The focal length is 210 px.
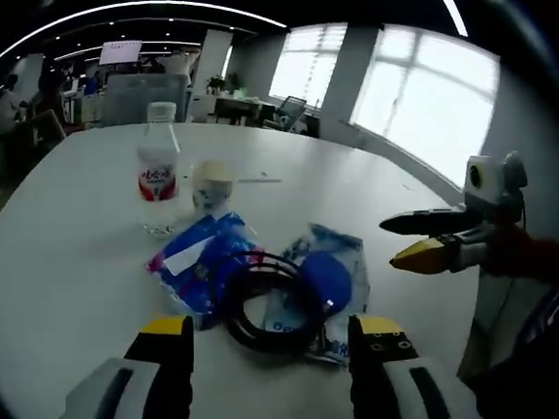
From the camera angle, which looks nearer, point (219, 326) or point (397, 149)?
point (219, 326)

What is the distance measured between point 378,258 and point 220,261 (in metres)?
0.272

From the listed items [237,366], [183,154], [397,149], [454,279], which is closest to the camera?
[237,366]

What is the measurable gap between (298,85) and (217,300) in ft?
12.181

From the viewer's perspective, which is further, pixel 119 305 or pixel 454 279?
pixel 454 279

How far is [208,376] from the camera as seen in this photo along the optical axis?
0.139 m

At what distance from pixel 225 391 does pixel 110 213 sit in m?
0.335

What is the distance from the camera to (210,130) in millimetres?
744

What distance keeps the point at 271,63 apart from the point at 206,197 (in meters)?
4.574

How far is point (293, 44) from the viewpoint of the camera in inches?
119.46

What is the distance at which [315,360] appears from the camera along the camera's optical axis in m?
0.175

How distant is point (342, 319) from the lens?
0.215m

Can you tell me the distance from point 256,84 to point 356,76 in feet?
9.104

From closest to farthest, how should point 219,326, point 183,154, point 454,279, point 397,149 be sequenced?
1. point 219,326
2. point 454,279
3. point 183,154
4. point 397,149

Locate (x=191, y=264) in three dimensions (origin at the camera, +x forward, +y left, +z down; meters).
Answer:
(0.204, 0.096, 0.059)

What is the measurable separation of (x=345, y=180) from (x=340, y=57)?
276.2 cm

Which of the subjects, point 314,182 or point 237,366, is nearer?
point 237,366

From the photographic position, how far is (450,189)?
4.638 ft

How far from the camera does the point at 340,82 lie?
2371mm

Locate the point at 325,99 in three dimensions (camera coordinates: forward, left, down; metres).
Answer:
(2.644, -0.664, -1.621)

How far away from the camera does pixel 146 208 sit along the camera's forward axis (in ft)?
0.783

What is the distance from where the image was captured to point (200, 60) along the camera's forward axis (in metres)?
3.663

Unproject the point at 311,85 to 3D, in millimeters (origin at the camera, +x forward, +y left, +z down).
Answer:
(2884, -503, -2026)
